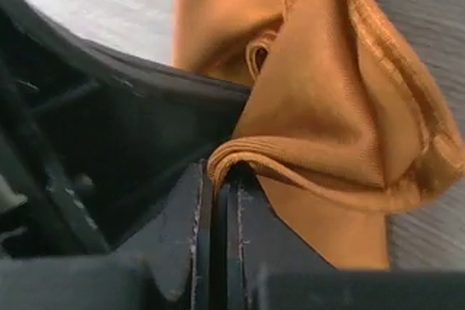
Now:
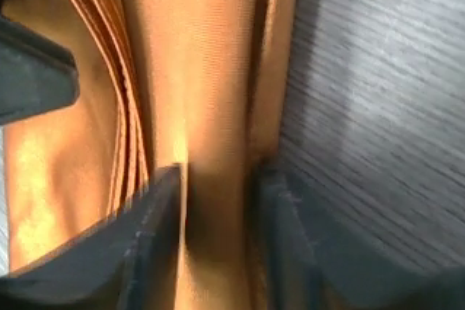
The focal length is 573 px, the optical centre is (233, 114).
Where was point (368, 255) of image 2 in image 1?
on the gripper
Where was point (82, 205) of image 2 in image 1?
out of view
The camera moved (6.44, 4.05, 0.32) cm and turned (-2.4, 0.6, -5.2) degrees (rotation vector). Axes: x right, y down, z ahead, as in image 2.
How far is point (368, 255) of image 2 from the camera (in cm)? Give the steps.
Match in image 1: it moves with the camera, so can't triangulate
Depth ~ 8.8 cm
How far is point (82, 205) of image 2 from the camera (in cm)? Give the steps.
Match in image 1: out of view, so can't triangulate
Depth ~ 20.6 cm
